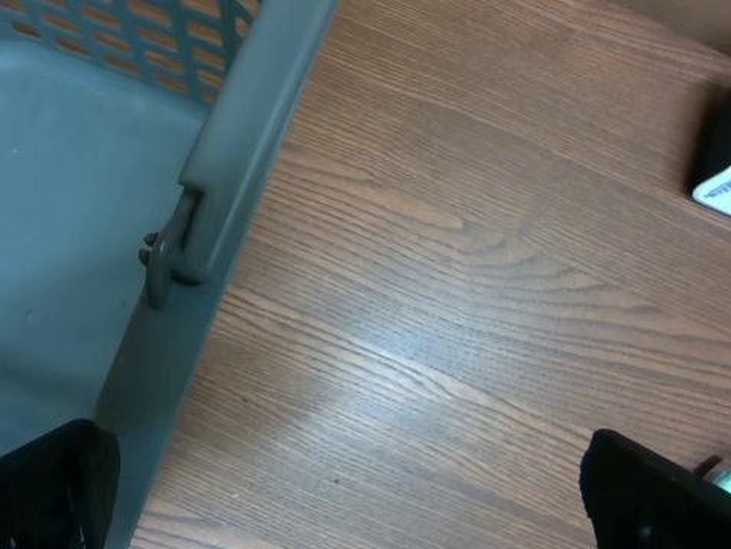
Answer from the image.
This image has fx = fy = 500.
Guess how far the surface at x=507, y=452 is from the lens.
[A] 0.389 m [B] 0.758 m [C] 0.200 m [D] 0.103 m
[A]
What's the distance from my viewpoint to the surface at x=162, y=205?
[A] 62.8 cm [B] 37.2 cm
[B]
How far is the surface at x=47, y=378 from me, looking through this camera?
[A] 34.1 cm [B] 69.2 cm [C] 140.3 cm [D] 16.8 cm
[A]
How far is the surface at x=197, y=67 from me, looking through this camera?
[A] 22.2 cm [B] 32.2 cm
[B]
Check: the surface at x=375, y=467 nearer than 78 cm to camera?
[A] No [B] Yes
[B]
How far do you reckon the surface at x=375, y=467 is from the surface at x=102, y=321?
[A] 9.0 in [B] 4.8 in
[A]
